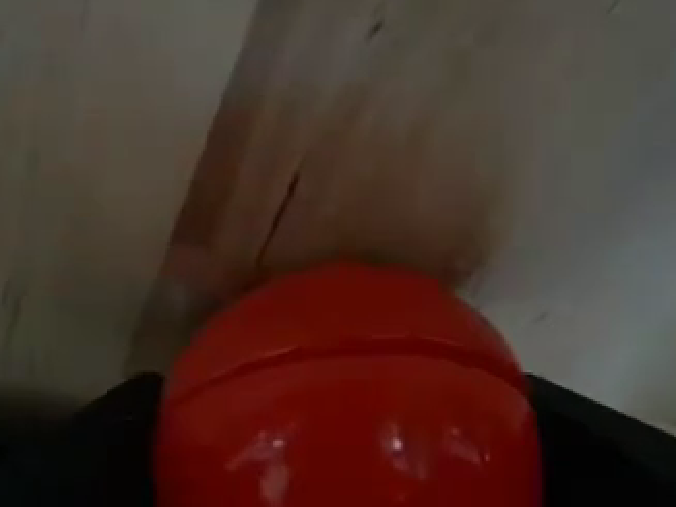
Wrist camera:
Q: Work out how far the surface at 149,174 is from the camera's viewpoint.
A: 8.9 centimeters.
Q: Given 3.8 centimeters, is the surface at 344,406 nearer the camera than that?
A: no
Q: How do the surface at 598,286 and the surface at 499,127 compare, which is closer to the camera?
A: The surface at 499,127 is closer to the camera.
